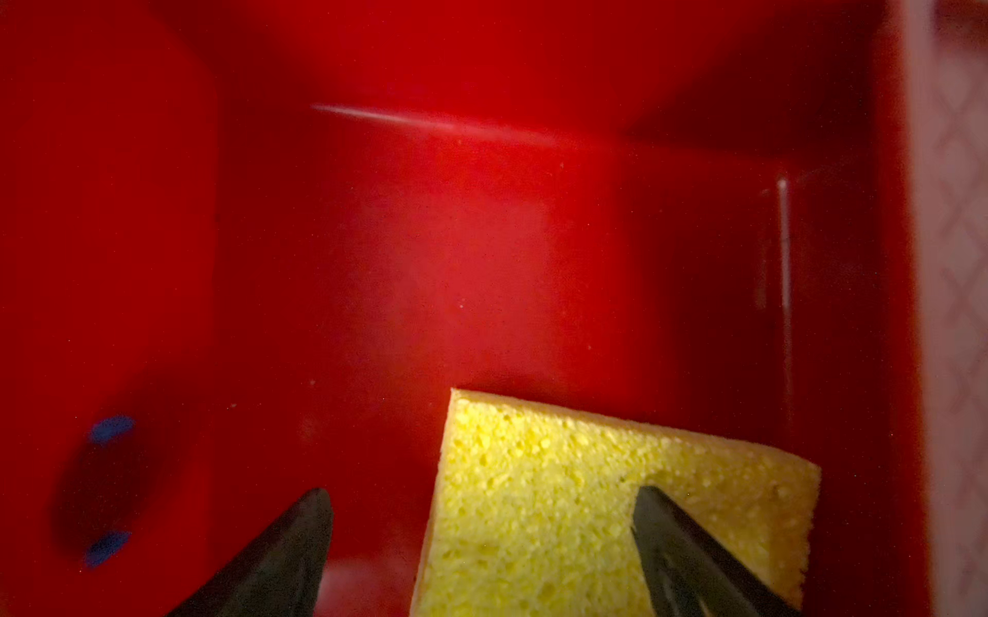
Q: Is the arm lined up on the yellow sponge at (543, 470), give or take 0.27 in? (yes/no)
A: No
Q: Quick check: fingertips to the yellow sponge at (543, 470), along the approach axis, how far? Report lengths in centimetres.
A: 0.6
